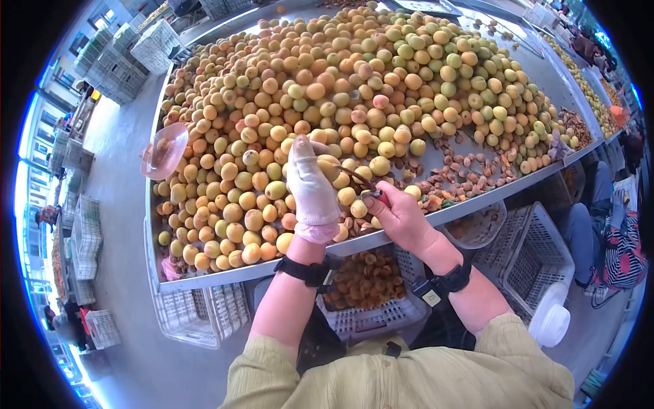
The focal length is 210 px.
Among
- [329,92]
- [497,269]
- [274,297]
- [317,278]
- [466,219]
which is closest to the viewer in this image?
[274,297]

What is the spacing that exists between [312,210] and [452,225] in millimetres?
703

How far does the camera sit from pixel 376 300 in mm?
723

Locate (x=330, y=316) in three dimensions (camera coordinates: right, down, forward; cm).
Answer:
(-2.2, 41.5, 71.7)

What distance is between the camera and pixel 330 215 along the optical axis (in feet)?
0.899

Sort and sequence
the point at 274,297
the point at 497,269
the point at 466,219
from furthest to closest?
1. the point at 466,219
2. the point at 497,269
3. the point at 274,297

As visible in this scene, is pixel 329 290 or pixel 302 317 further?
pixel 329 290

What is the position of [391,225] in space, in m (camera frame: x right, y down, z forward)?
(0.077, 0.027, 0.284)

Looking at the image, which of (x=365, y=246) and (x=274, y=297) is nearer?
(x=274, y=297)

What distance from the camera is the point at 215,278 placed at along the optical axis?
375mm

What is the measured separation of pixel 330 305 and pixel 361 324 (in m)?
0.209

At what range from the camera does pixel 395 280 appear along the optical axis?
28.39 inches

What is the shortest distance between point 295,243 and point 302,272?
0.042 metres

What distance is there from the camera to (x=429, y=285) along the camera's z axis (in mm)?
286

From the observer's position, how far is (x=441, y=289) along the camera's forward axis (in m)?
0.287

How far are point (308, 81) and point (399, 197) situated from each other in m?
0.363

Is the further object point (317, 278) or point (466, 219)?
point (466, 219)

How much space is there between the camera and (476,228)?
2.234 ft

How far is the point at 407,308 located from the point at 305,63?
78.7 centimetres

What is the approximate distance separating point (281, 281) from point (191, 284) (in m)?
0.295

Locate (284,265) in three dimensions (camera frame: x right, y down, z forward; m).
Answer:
(-0.075, 0.084, 0.285)

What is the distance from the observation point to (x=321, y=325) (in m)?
0.387

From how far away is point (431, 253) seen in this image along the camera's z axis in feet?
0.908
